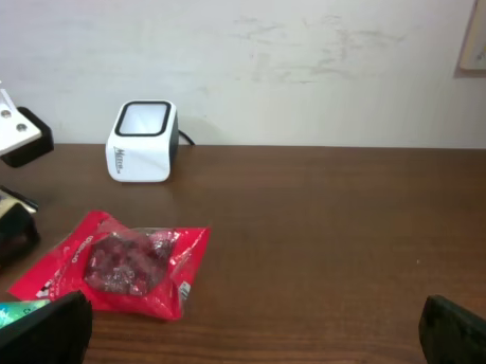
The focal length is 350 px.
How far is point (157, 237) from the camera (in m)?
0.31
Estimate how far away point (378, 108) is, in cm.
58.8
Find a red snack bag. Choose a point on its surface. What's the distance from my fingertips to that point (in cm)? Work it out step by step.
Where the fingertips would meet: at (253, 311), depth ≈ 9.5 cm
Red snack bag: at (131, 267), depth ≈ 29.0 cm
Ahead = object depth − fingertip depth = 29.0 − 9.5 = 19.5 cm
Right of the fingertips ≈ -10.3 cm
Down from the fingertips ≈ 3.5 cm
Total distance = √(ahead² + right² + down²) = √(19.5² + (-10.3)² + 3.5²) = 22.3 cm
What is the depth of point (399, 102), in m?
0.58
